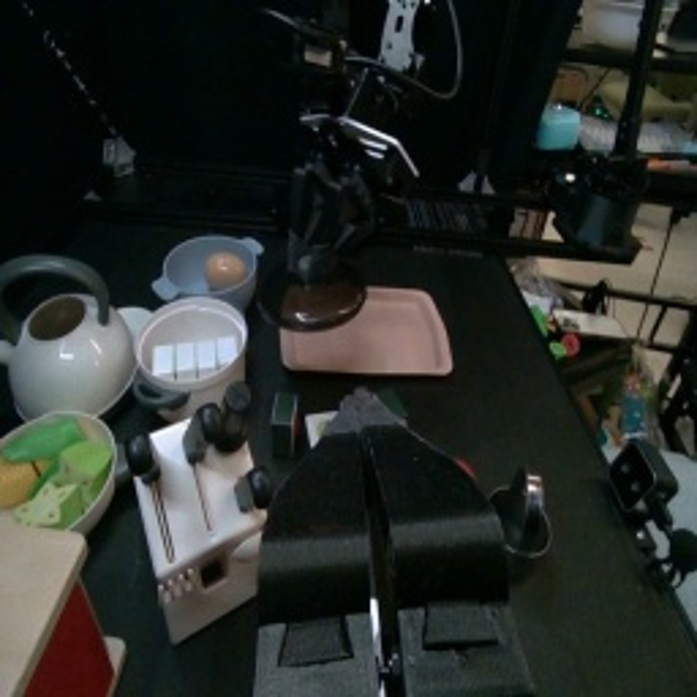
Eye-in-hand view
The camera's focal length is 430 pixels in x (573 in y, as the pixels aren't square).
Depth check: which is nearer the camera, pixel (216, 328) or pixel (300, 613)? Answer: pixel (300, 613)
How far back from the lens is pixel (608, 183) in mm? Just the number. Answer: 790
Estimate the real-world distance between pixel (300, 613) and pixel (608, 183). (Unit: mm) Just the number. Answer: 915
